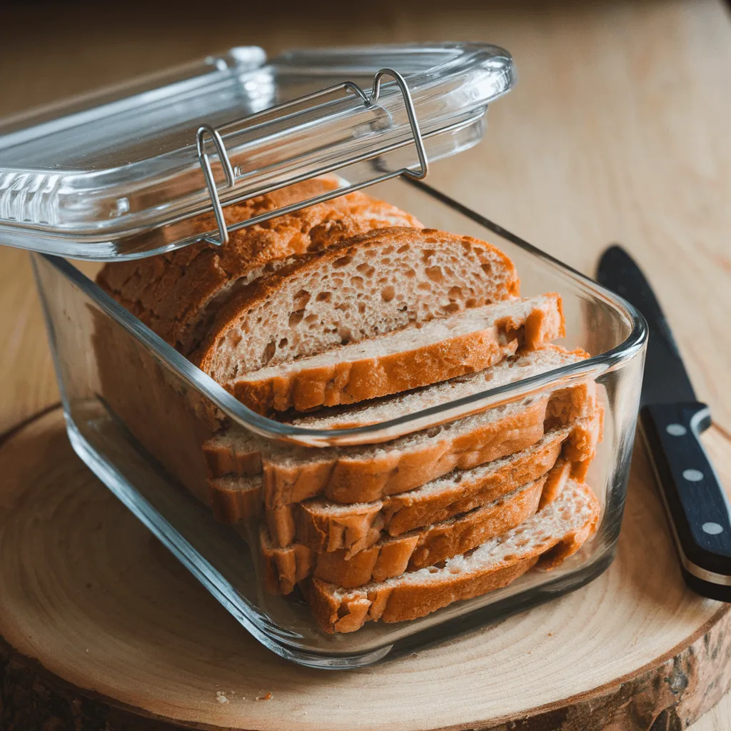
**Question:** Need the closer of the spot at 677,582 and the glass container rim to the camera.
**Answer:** the glass container rim

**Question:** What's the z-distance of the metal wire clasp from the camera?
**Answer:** around 16.9 in

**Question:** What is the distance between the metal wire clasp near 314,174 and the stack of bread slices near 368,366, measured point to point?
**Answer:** around 2.2 in

